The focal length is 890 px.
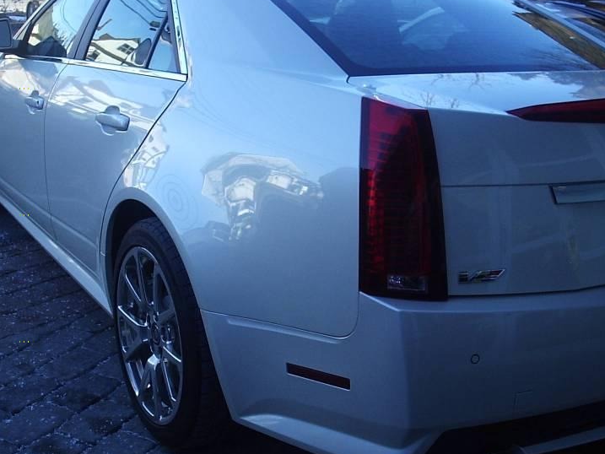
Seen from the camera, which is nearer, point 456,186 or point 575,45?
point 456,186

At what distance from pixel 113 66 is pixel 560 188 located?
199cm

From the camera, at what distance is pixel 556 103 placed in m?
2.39

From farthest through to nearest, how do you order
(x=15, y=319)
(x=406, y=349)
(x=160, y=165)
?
(x=15, y=319) > (x=160, y=165) > (x=406, y=349)

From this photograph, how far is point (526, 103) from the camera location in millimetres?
2385

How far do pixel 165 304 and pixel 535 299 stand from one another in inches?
50.6

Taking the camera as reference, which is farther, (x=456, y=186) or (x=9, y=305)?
(x=9, y=305)

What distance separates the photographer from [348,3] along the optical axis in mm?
3187

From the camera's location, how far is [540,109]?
7.73 ft

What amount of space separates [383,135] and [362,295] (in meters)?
0.41

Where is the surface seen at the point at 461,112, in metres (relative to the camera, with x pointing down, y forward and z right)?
(-0.29, 2.30, 0.41)

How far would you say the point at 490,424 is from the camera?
2387 millimetres

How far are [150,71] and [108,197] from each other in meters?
0.50

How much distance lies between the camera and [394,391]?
7.47 ft

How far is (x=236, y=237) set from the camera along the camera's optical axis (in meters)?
2.60

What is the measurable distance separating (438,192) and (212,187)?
0.76 meters

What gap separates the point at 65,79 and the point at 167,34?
82 centimetres

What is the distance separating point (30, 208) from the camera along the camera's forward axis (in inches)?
178

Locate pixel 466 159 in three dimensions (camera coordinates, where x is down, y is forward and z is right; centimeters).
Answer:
(-17, 227, 41)

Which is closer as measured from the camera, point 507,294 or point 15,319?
point 507,294

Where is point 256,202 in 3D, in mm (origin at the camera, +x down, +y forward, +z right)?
(-68, 2544, -130)

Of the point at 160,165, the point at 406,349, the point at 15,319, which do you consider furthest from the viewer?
the point at 15,319

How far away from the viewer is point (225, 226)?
263 cm
